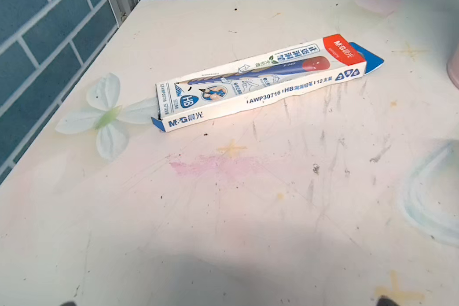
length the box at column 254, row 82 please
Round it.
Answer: Approx. 20 cm.
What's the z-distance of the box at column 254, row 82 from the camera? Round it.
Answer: Approx. 26 cm.
